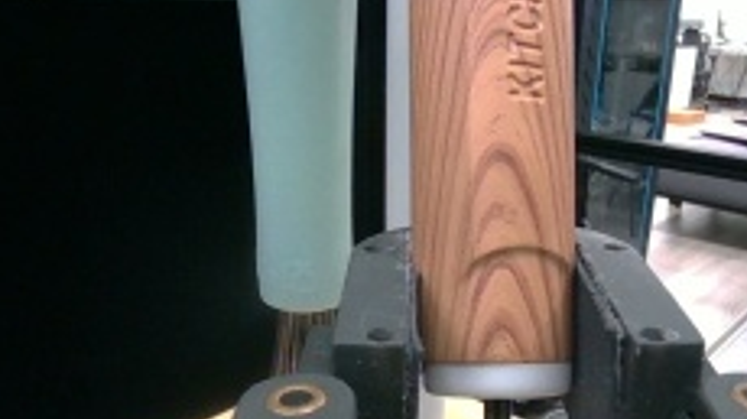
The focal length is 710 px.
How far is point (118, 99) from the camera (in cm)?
115.7
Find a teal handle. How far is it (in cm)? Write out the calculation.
Pixel: (297, 92)
Endpoints: (248, 95), (352, 95)
Size in the image = 352 - 248 = 104 px
Real size ≈ 2.2 cm
Distance from the camera = focal length * real size / size in the image = 710 * 2.2 / 104 = 15.0 cm
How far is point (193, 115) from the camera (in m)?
1.27
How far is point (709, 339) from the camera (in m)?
2.29
